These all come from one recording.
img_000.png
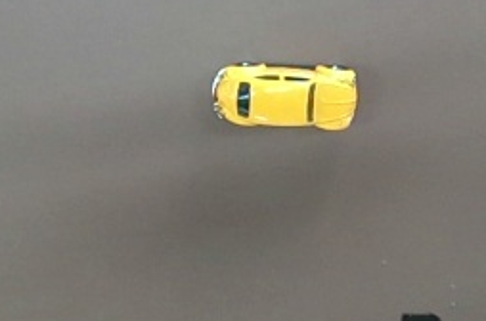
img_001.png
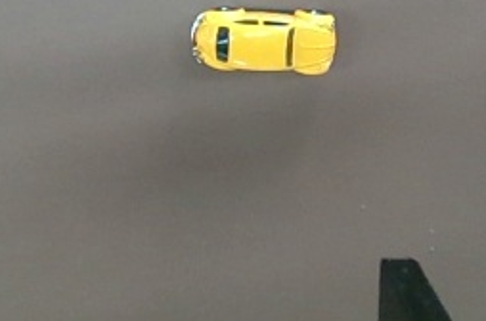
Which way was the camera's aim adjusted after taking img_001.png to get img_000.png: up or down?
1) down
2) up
2
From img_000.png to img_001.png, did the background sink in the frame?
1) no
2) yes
1
